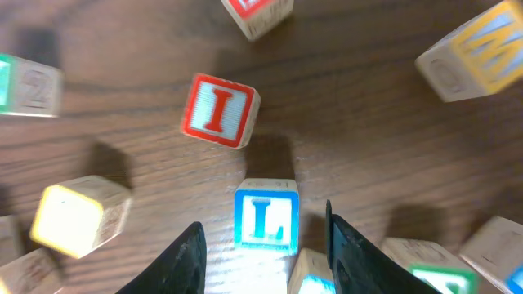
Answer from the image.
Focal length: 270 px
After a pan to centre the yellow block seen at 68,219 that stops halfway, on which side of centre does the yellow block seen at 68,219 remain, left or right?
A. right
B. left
B. left
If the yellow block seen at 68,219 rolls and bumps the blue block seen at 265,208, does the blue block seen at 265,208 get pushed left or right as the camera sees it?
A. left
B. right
B. right
